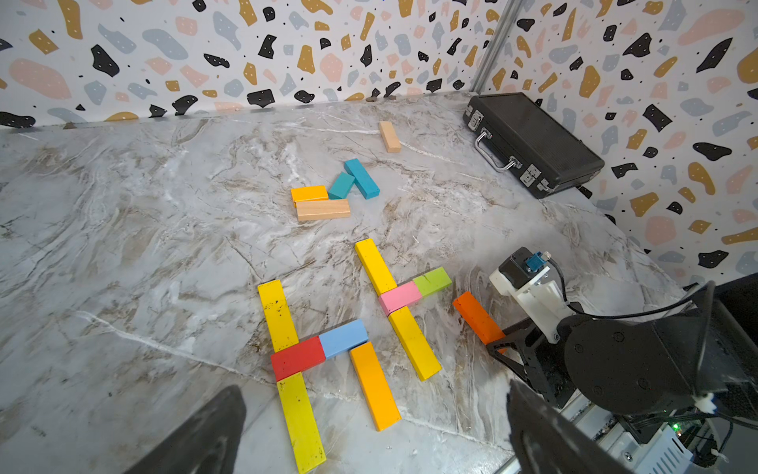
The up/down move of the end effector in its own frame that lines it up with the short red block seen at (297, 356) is 16.8 cm down.
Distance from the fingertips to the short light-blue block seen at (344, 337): 25.9 cm.
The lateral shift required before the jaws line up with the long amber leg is 0.2 cm to the right.
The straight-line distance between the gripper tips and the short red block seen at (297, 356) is 25.5 cm.
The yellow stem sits 28.0 cm from the gripper's fingertips.
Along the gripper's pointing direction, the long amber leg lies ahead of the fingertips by 15.4 cm.
